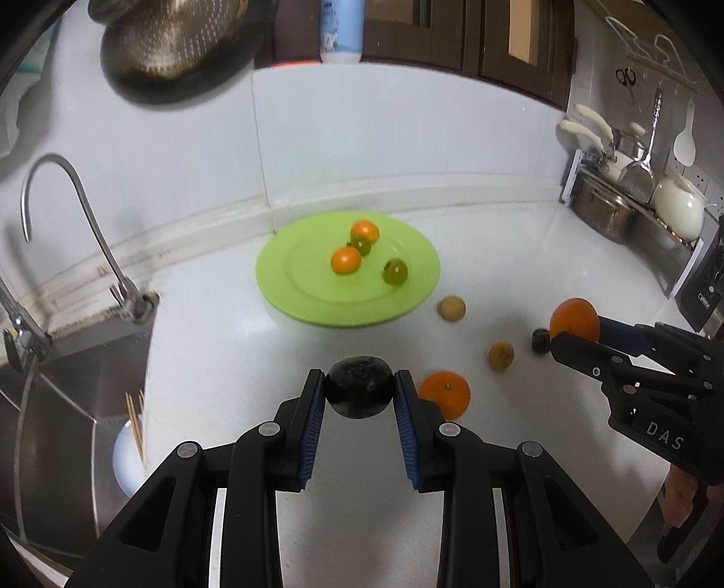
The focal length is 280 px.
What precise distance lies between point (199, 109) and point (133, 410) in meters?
0.354

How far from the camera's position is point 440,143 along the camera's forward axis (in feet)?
1.280

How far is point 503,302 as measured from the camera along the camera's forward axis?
30.0cm

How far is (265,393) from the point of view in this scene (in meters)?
0.222

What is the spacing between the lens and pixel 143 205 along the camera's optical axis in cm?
28.7

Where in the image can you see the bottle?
[342, 32]

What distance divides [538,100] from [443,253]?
1.453 ft

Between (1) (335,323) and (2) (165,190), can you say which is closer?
(1) (335,323)

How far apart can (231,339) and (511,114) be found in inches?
23.23

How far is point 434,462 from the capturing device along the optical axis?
0.066m

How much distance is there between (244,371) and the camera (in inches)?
9.32

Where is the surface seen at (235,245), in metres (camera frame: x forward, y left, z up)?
(0.380, 0.185, 0.093)

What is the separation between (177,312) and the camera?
0.287 meters

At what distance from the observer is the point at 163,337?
0.260m

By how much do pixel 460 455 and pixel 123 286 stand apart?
393 millimetres

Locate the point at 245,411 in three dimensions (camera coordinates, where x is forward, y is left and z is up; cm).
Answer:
(20.9, 9.6, -8.8)

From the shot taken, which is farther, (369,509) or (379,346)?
(379,346)

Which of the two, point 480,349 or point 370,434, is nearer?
point 370,434
